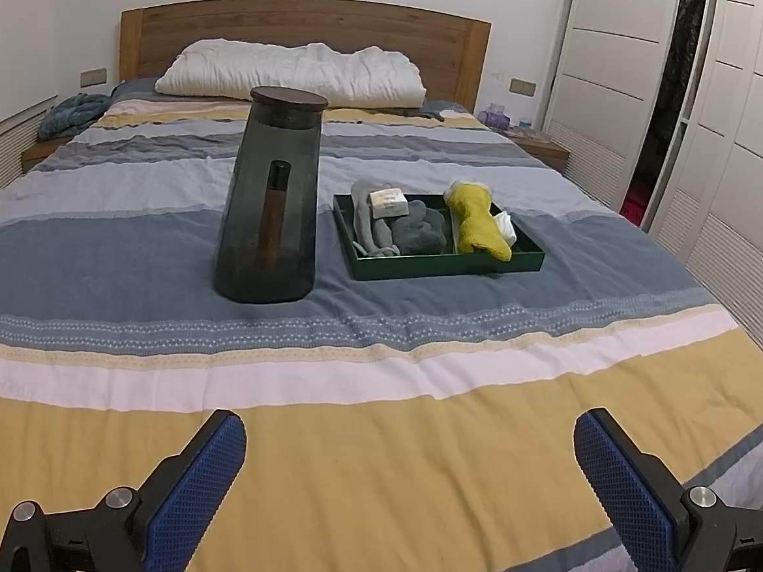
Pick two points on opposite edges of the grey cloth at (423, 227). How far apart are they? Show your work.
Real span ≈ 8.2 cm
Opposite edges: (391, 227), (445, 227)
Span in pixels = 445 − 391 = 54 px
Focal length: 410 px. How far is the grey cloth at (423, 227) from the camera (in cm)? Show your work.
Distance = focal length × real span / span in pixels = 410 × 8.2 / 54 = 62.3 cm
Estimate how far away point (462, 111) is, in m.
1.585
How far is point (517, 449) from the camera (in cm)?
33.4
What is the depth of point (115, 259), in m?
0.457
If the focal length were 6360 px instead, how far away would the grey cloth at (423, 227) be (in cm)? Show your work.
Distance = focal length × real span / span in pixels = 6360 × 8.2 / 54 = 965.8 cm
